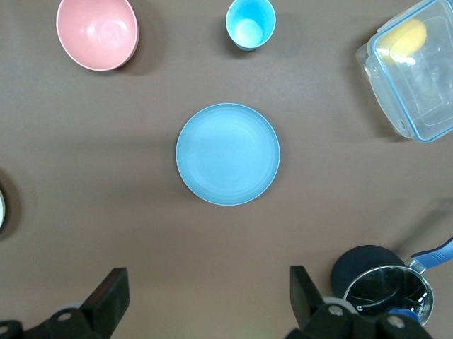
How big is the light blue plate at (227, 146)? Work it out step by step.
Real span: about 20.1 cm
Edges: (176, 154), (279, 154)
Apparent span = 279 - 176 = 103 px
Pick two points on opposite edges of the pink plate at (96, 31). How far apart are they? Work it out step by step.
Real span: about 13.2 cm
Edges: (58, 35), (137, 35)
Apparent span = 137 - 58 = 79 px
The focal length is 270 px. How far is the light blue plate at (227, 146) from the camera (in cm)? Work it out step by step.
Distance from the camera = focal length * real span / apparent span = 270 * 20.1 / 103 = 52.7 cm
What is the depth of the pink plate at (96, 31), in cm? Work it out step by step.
Distance from the camera = focal length * real span / apparent span = 270 * 13.2 / 79 = 45.1 cm
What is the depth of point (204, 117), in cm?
52.5
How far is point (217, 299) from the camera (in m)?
0.62
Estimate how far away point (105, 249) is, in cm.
59.8
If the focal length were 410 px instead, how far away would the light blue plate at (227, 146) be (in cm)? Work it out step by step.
Distance from the camera = focal length * real span / apparent span = 410 * 20.1 / 103 = 80.0 cm
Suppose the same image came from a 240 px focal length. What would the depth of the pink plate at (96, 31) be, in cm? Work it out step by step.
Distance from the camera = focal length * real span / apparent span = 240 * 13.2 / 79 = 40.1 cm
